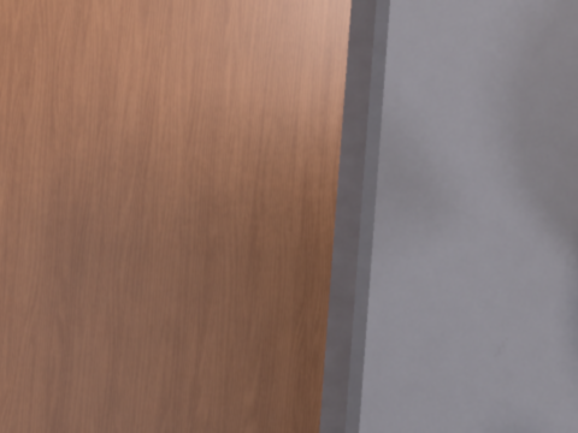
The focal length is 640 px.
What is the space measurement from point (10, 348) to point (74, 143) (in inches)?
8.96

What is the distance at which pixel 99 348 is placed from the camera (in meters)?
0.690

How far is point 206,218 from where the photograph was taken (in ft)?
2.309

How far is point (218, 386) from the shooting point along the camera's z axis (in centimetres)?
70.2

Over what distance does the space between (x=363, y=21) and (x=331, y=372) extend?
0.069 meters

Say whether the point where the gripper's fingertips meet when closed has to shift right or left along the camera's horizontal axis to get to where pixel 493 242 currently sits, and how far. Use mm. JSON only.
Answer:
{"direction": "right", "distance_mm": 33}

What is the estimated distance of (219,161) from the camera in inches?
27.80

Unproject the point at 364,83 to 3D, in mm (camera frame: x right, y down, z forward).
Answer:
(14, -24, 116)

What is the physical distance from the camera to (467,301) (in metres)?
0.110

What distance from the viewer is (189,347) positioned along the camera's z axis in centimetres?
70.0

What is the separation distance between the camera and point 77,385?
0.688 meters

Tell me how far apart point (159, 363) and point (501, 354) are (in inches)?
24.69

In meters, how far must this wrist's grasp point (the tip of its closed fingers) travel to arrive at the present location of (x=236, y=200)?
0.622

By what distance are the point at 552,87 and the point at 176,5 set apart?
0.651m

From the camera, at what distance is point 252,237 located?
2.324ft

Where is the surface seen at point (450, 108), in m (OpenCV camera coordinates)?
(0.028, -0.019, 0.110)

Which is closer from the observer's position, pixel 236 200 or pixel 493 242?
pixel 493 242

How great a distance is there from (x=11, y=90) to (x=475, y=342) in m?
0.681

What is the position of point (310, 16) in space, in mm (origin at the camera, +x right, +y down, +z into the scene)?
(24, -226, 719)

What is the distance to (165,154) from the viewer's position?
0.700 metres

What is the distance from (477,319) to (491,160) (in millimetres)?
28
